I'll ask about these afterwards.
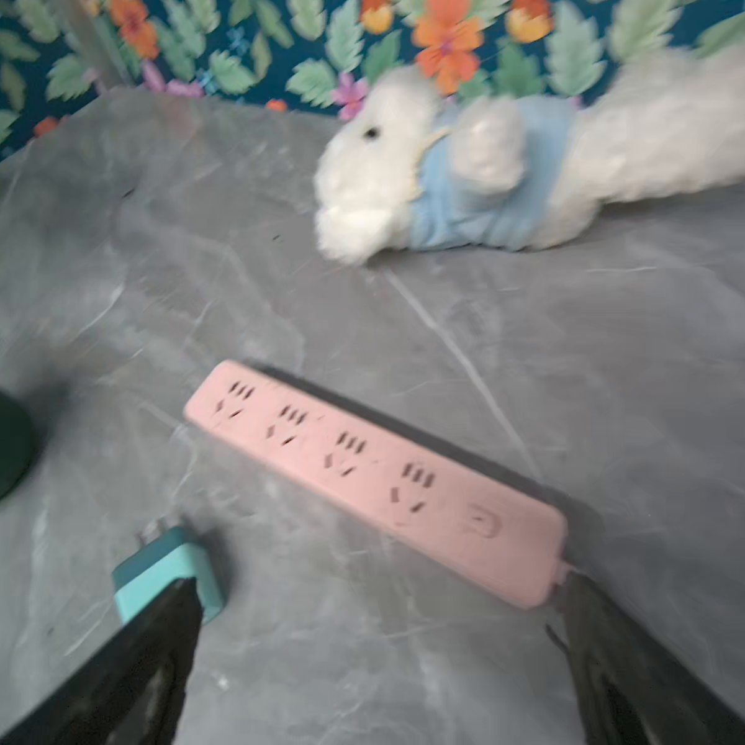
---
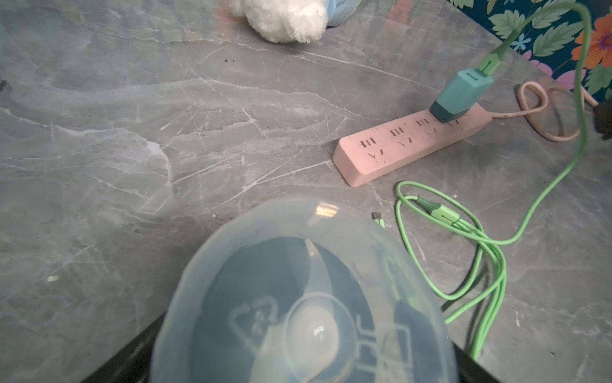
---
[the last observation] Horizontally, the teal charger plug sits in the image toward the right.
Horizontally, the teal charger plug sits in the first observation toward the left.
